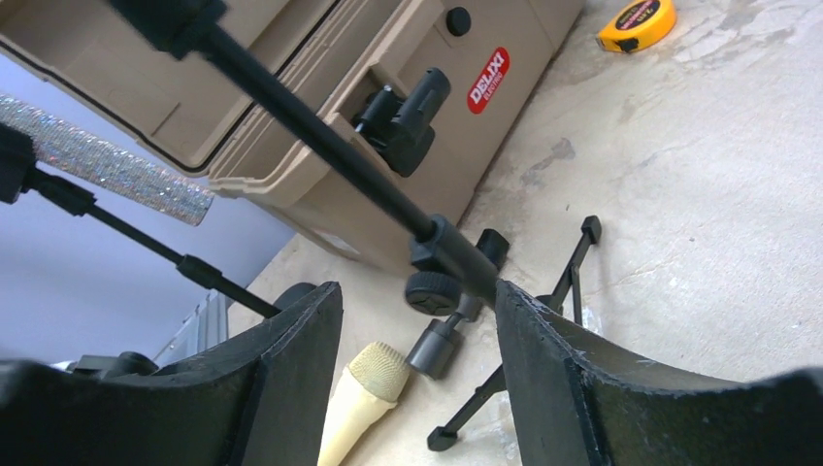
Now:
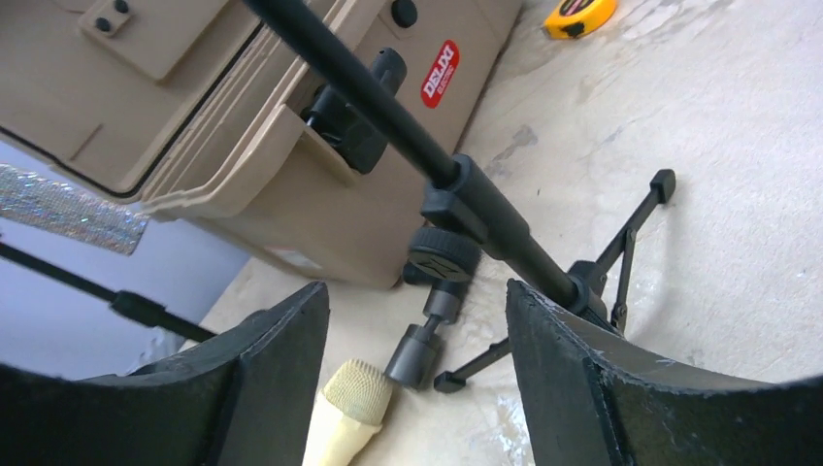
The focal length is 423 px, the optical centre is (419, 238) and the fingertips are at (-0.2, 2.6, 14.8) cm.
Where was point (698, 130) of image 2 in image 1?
[729, 168]
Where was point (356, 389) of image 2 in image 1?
[377, 368]
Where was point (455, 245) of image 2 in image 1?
[442, 282]
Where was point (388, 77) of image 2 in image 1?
[432, 96]
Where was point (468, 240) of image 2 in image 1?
[451, 278]
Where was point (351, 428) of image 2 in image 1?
[369, 401]
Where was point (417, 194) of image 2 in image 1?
[454, 195]
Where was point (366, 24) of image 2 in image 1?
[420, 35]
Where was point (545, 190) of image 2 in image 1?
[574, 207]
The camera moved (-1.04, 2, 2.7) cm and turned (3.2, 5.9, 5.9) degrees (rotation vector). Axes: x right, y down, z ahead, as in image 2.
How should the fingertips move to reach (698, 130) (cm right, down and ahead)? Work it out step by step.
Match in image 1: (729, 168)
Lens distortion: small
Without the rotation = (729, 168) rotated by (-3.2, -5.9, -5.9) degrees = (657, 169)
Shift in x = 657 - 698 = -41 px
Pixels from centre = 657 - 419 = 238 px
Depth = (focal length × move right - pixels from centre × move ahead) / shift = (423 × (-1.04) - 238 × 2.7) / (-41) = (-439.92 - 642.6) / (-41) = -1082.52 / (-41) = 26.4 cm
Right of the camera ≈ 17.7 cm
Down from the camera ≈ -6.8 cm
Offset = (right, down, depth) - fingertips = (17.7, -6.8, 26.4) - (-0.2, 2.6, 14.8) = (17.9, -9.4, 11.6) cm
If I closed now, would that point be between the fingertips? no
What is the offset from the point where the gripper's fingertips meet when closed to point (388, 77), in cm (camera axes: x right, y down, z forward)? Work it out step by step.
Match in image 1: (432, 96)
Lens distortion: small
Without the rotation = (432, 96) rotated by (-3.2, -5.9, -5.9) degrees = (375, 123)
Shift in y = 123 - 77 = 46 px
Pixels from centre = 123 - 238 = -115 px
Depth = (focal length × move down - pixels from centre × move ahead) / shift = (423 × 2 - (-115) × 2.7) / 46 = (846 - (-310.5)) / 46 = 1156.5 / 46 = 25.1 cm
Right of the camera = (x - centre x) × depth / focal length = (388 - 419) × 25.1 / 423 = -1.8 cm
Down from the camera = (y - centre y) × depth / focal length = (77 - 238) × 25.1 / 423 = -9.6 cm
Offset = (right, down, depth) - fingertips = (-1.8, -9.6, 25.1) - (-0.2, 2.6, 14.8) = (-1.6, -12.2, 10.3) cm
If I closed now, would that point be between the fingertips? no
